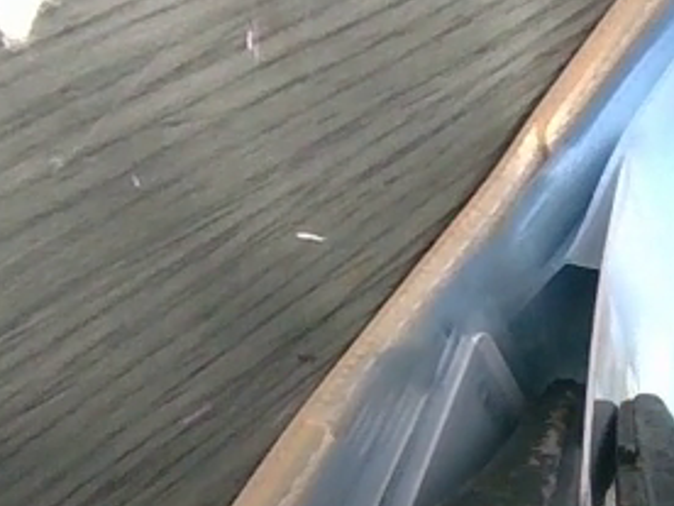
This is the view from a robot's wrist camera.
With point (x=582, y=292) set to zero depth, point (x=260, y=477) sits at -1 inch.
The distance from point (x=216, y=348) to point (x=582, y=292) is 2 inches.
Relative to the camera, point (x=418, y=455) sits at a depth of 5 inches.
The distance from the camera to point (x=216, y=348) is 4 inches.
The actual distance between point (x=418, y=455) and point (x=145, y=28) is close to 2 inches.
